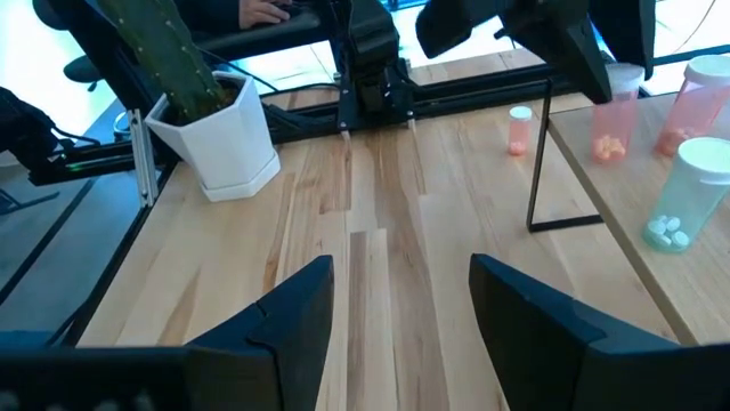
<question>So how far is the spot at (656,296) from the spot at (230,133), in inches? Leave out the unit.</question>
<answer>18</answer>
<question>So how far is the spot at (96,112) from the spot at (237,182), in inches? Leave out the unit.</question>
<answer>111</answer>
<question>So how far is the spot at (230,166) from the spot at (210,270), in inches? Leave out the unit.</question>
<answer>6</answer>
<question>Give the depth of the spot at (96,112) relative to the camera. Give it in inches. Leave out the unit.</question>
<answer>103</answer>
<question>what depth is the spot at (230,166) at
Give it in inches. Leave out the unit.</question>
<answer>20</answer>
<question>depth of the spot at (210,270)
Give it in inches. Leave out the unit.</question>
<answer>18</answer>
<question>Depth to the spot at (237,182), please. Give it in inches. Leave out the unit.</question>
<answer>21</answer>
